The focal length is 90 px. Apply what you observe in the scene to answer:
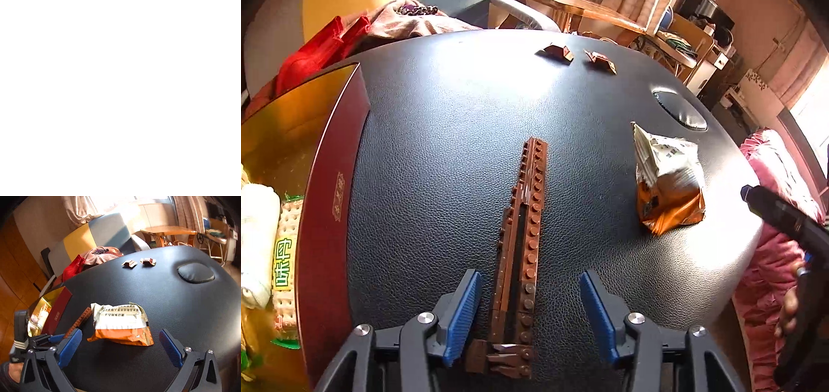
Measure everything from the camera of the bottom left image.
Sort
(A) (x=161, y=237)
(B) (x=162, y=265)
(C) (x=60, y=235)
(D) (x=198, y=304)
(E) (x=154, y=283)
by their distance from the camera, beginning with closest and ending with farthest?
1. (D) (x=198, y=304)
2. (E) (x=154, y=283)
3. (B) (x=162, y=265)
4. (A) (x=161, y=237)
5. (C) (x=60, y=235)

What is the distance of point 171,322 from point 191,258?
0.32 meters

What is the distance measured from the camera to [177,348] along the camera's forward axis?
0.215 feet

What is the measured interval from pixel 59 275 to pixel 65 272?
0.45 m

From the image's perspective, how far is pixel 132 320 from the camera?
0.15 m

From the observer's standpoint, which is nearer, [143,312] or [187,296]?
[143,312]

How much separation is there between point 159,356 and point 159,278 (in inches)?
8.64

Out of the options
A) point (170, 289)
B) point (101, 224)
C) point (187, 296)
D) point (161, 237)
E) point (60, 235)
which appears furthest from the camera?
point (60, 235)

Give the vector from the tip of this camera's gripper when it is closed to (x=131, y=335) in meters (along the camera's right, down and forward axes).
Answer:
(0.017, 0.018, 0.015)

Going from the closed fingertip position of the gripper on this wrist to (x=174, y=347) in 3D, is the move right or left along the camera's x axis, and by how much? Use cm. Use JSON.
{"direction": "right", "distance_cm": 5.1}

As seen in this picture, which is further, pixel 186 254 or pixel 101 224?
pixel 101 224

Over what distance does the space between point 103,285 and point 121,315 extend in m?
0.21

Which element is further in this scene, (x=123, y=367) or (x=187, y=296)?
(x=187, y=296)

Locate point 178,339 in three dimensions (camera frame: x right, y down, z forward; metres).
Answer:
(0.113, 0.072, 0.143)

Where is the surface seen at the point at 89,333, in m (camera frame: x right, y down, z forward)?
(-0.080, 0.081, 0.221)

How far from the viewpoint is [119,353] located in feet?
0.55

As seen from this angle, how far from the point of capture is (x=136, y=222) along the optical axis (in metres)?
0.89

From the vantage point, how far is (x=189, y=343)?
0.13 meters

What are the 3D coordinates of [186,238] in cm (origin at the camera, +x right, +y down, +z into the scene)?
(97.6, -94.7, 86.7)

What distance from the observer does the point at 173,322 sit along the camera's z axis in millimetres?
168

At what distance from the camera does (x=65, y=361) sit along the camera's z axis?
0.06 meters

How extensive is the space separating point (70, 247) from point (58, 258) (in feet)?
0.79

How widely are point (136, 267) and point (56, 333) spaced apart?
393 mm

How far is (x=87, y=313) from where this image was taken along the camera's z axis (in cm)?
24.6

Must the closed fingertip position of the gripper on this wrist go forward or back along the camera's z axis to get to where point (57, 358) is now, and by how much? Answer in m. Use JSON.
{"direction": "back", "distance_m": 0.073}

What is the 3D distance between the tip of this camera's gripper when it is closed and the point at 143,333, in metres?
0.05

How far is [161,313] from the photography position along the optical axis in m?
0.19
